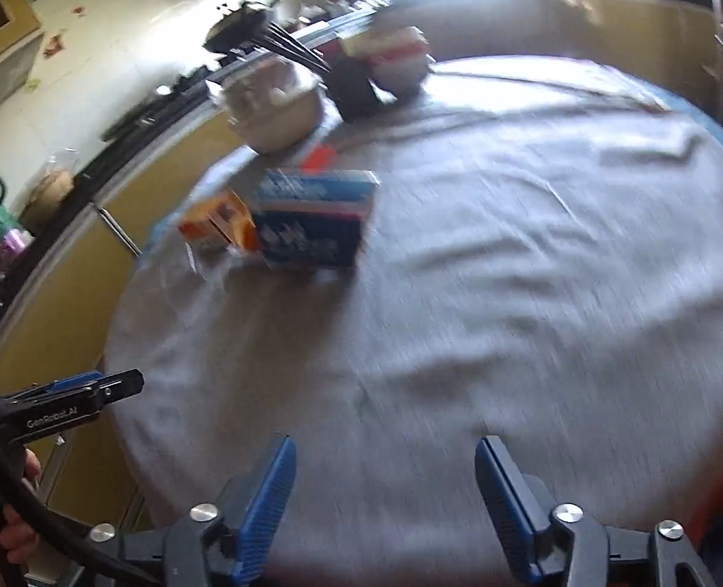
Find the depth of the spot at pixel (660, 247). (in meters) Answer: About 0.191 meters.
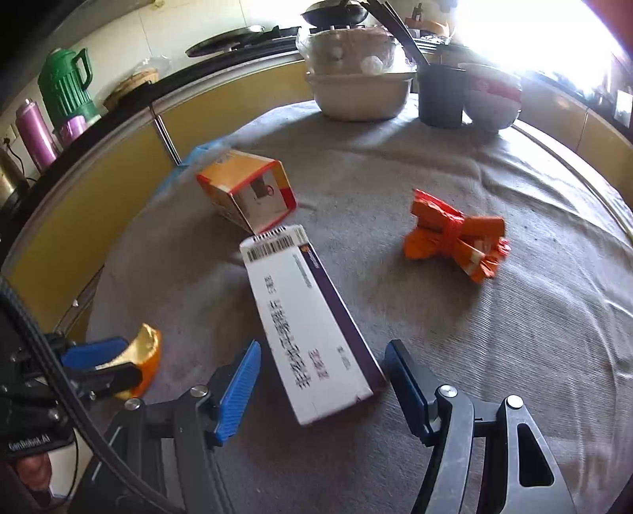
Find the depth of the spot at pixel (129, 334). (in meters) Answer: About 0.154 meters.
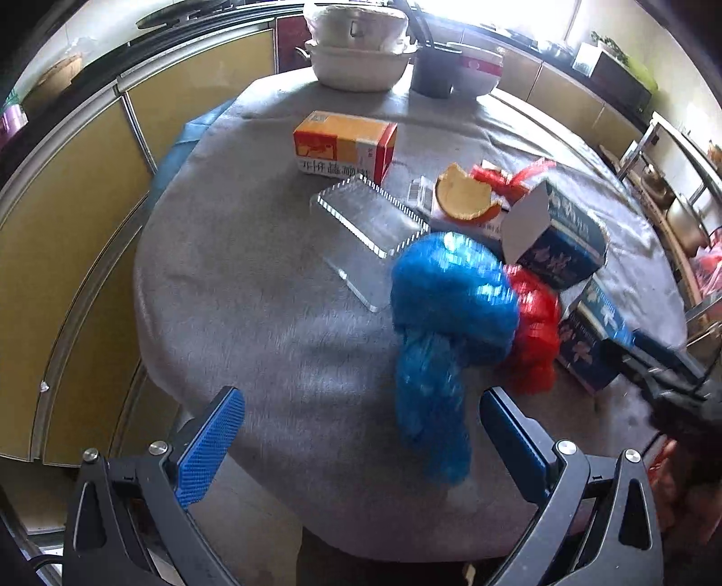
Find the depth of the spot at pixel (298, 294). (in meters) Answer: About 0.180 meters.
